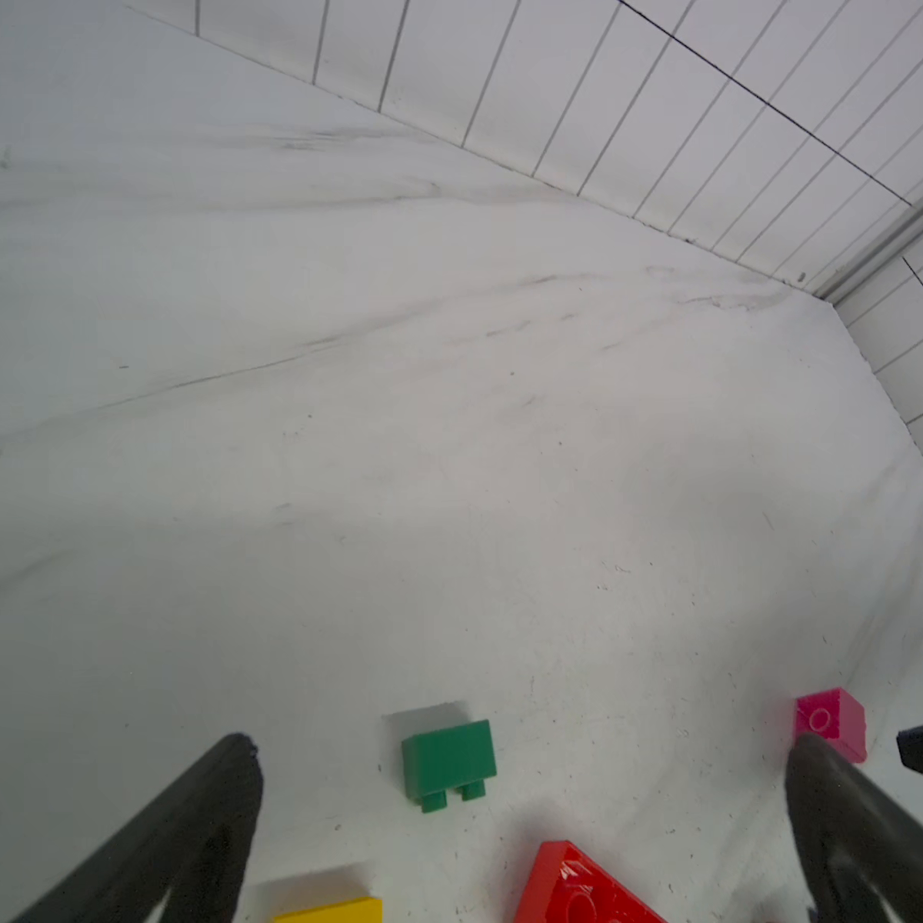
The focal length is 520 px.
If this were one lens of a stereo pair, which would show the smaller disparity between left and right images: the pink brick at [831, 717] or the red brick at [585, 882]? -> the pink brick
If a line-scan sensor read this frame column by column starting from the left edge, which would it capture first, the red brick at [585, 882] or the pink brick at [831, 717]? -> the red brick
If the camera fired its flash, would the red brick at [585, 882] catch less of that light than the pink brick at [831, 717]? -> no
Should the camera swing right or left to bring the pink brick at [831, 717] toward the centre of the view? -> right
